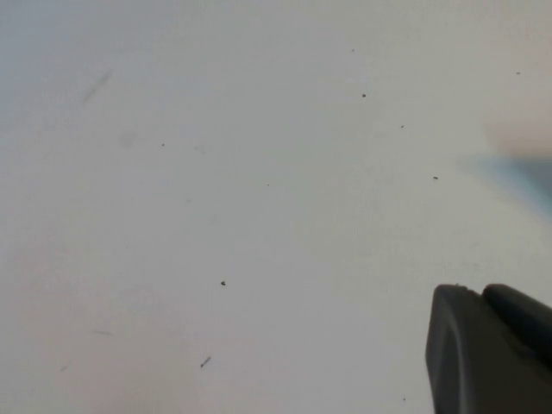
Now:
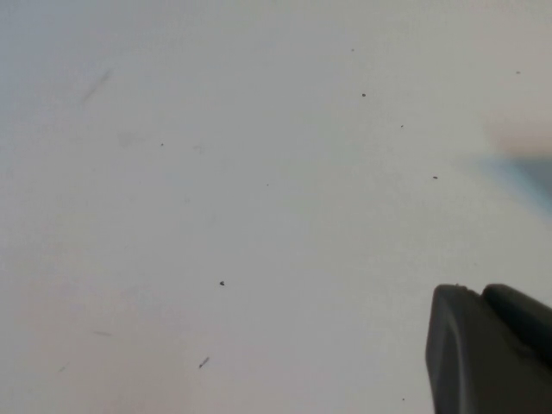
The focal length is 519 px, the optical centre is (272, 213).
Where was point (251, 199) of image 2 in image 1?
[252, 199]
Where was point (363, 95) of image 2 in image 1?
[363, 95]
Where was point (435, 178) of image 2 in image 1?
[435, 178]
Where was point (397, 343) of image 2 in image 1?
[397, 343]
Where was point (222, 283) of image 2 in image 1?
[223, 283]
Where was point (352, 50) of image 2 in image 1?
[352, 51]
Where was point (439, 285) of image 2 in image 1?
[439, 286]
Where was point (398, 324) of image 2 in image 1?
[398, 324]
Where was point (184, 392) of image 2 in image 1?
[185, 391]
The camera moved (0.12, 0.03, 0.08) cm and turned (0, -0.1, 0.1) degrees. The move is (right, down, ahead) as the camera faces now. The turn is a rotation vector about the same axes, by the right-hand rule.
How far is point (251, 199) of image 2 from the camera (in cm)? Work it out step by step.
Same point in image 1: (252, 199)
Lens distortion: small
Without the rotation = (252, 199) rotated by (0, 0.1, -0.1) degrees = (253, 199)
Shift in x = 253 - 251 = 2 px, too small to triangulate
Estimated depth ≈ 35.1 cm
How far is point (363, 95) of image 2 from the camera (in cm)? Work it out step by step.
Same point in image 1: (363, 95)
Lens distortion: small
Without the rotation = (363, 95) rotated by (0, 0.1, -0.1) degrees = (364, 95)
Shift in x = 364 - 363 = 1 px, too small to triangulate
Estimated depth ≈ 43.6 cm
